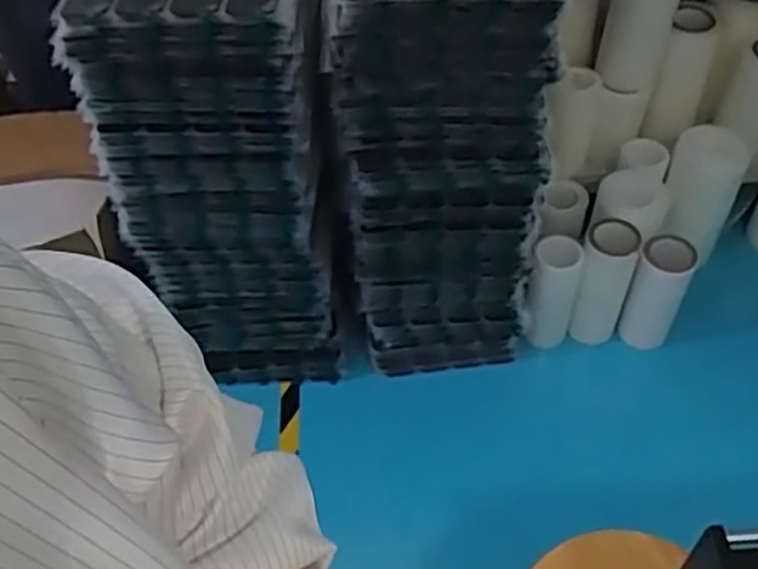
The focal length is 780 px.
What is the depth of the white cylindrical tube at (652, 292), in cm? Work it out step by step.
Edge pixels: (676, 235), (637, 349)
Actual size ≈ 25.1 cm
Size in pixels = √((676 − 637)² + (349 − 235)²) = 120 px
Distance = focal length × actual size / size in pixels = 780 × 25.1 / 120 = 163.2 cm
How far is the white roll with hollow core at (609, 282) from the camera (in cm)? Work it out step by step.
Edge pixels: (617, 218), (593, 345)
Actual size ≈ 27.1 cm
Size in pixels = √((617 − 593)² + (345 − 218)²) = 129 px
Distance = focal length × actual size / size in pixels = 780 × 27.1 / 129 = 163.9 cm
